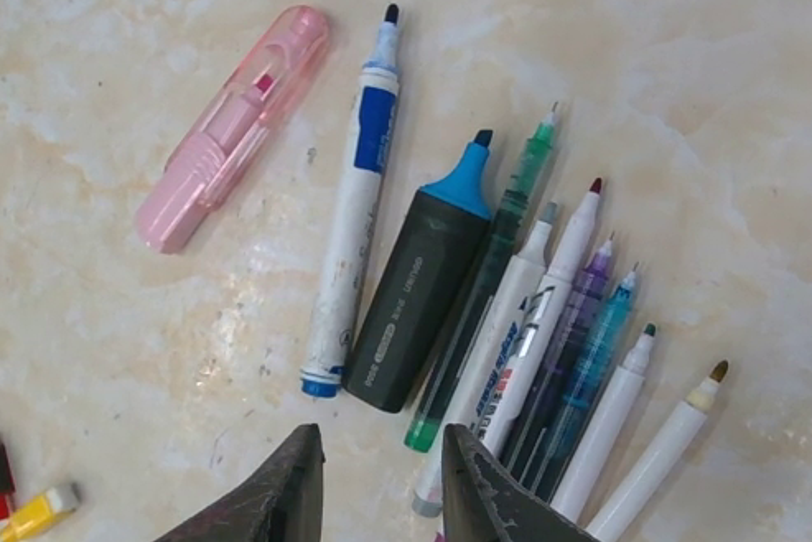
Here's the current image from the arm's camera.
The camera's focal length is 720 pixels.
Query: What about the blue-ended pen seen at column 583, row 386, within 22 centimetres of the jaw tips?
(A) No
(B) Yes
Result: B
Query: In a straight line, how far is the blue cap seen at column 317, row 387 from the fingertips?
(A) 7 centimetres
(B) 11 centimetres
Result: B
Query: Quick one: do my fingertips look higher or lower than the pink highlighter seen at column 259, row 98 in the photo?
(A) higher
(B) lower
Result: B
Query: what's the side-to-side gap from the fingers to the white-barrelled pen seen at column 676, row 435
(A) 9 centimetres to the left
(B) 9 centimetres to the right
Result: B
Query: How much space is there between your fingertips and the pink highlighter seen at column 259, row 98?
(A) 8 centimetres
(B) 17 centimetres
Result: B
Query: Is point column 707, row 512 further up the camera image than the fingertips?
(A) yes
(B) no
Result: B
